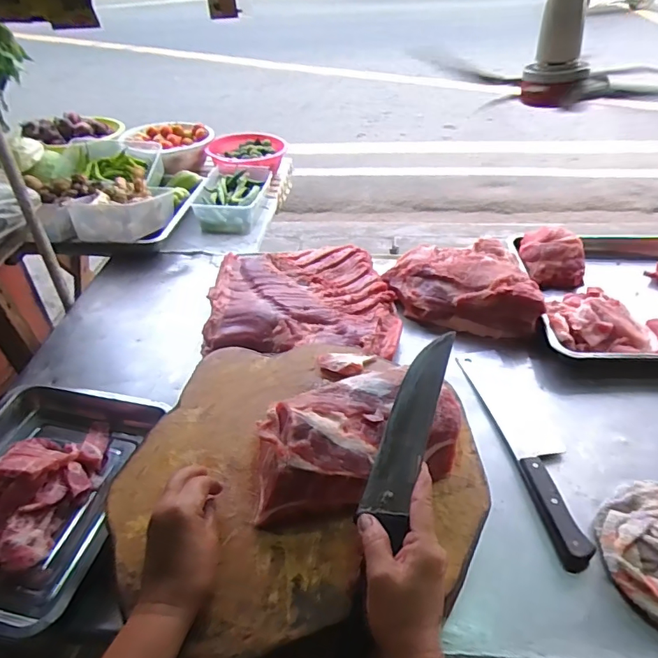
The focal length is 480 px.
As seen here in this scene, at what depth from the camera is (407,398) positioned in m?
0.483

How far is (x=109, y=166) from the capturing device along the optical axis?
1.284 meters

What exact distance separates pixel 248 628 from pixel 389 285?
0.624 metres

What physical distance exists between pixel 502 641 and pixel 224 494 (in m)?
0.335

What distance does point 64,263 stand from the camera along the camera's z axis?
4.568 ft

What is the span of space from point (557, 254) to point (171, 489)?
0.842 m

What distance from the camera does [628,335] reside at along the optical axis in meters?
0.787

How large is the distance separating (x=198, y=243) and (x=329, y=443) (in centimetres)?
78.1

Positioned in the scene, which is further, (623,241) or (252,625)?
(623,241)

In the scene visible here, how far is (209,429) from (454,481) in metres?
0.301

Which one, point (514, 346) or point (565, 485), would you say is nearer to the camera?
point (565, 485)

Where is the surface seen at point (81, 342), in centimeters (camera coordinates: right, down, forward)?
(-43.9, 2.4, 85.3)

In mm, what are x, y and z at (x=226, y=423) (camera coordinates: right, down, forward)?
(-131, 121, 612)

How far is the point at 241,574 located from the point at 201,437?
0.182 metres

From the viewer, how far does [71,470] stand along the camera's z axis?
0.608 metres

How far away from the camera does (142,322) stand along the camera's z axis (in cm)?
92.3

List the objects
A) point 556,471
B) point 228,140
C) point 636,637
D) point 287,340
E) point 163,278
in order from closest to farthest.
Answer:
point 636,637 → point 556,471 → point 287,340 → point 163,278 → point 228,140

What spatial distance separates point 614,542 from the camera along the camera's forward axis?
0.552 m

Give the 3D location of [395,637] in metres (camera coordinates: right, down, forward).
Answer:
(0.053, 0.244, 0.380)

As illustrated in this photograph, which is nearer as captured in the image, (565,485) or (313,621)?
(313,621)

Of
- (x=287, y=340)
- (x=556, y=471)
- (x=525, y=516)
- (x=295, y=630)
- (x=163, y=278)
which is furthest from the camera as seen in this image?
(x=163, y=278)

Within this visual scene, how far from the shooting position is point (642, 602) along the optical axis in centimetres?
51.6

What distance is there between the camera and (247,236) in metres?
1.163
